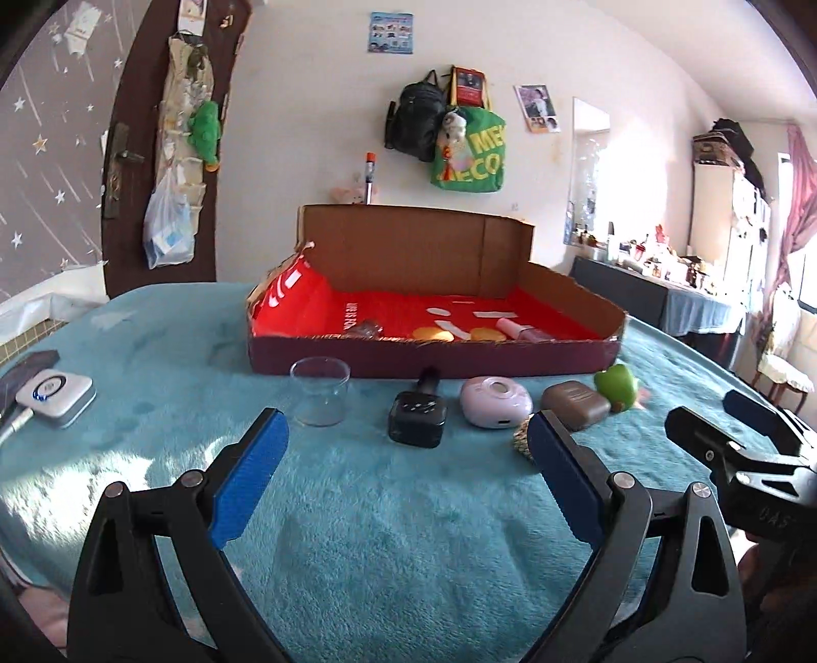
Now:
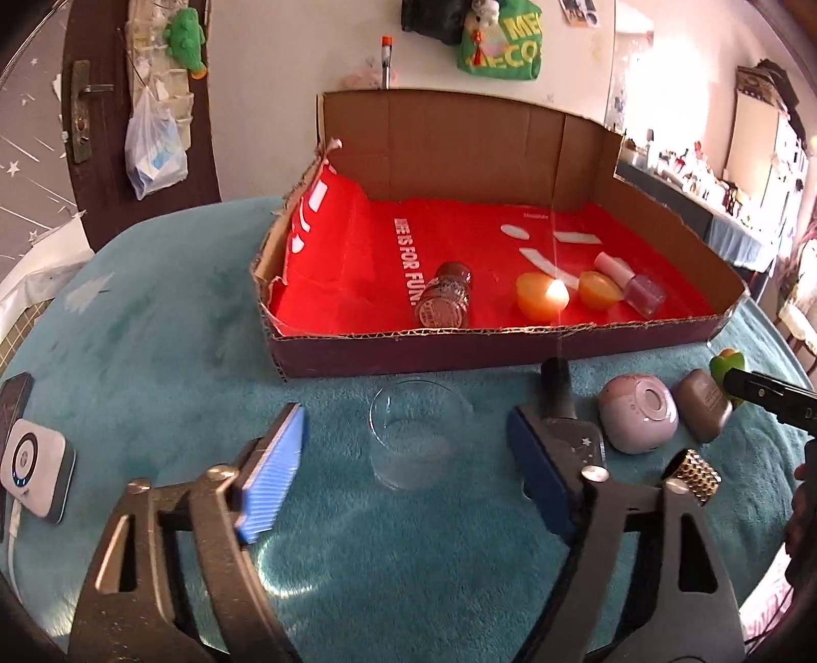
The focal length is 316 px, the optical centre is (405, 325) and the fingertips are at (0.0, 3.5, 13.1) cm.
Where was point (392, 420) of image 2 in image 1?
[314, 395]
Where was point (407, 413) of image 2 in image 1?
[325, 392]
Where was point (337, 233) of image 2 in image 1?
[302, 303]
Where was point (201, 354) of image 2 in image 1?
[201, 360]
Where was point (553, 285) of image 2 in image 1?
[444, 333]
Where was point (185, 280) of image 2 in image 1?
[191, 324]
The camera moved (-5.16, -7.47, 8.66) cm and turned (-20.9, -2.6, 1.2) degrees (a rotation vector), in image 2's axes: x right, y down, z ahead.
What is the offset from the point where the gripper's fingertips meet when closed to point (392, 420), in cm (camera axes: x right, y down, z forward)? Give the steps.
Same point in image 1: (314, 395)
Lens distortion: small
With the camera's turn undone = (314, 395) rotated by (20.9, 2.6, -1.2) degrees = (331, 280)
Parallax in y = 280 - 420 = -140 px
Pixels from centre = 280 - 325 = -45 px
Depth = (focal length · move down - pixels from centre · move ahead) / parallax = (316 · (-7.47) - (-45) · 8.66) / (-140) = (-2360.52 - (-389.7)) / (-140) = -1970.82 / (-140) = 14.1 cm
Right of the camera ≈ -0.6 cm
Down from the camera ≈ 4.4 cm
Offset = (right, down, depth) - fingertips = (-0.6, 4.4, 14.1) - (0.0, 3.5, 13.1) = (-0.6, 0.9, 1.0) cm
If I closed now, would that point be between the fingertips? maybe
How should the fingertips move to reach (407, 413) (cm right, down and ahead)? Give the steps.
Same point in image 1: (325, 392)
Lens distortion: small
With the camera's turn undone = (325, 392) rotated by (20.9, 2.6, -1.2) degrees = (341, 277)
Parallax in y = 277 - 413 = -136 px
Pixels from centre = 277 - 325 = -48 px
Depth = (focal length · move down - pixels from centre · move ahead) / parallax = (316 · (-7.47) - (-48) · 8.66) / (-136) = (-2360.52 - (-415.68)) / (-136) = -1944.84 / (-136) = 14.3 cm
Right of the camera = (x - centre x) · depth / focal length = (407 - 405) · 14.3 / 316 = 0.1 cm
Down from the camera = (y - centre y) · depth / focal length = (413 - 325) · 14.3 / 316 = 4.0 cm
Offset = (right, down, depth) - fingertips = (0.1, 4.0, 14.3) - (0.0, 3.5, 13.1) = (0.1, 0.5, 1.2) cm
If I closed now, would that point be between the fingertips? maybe
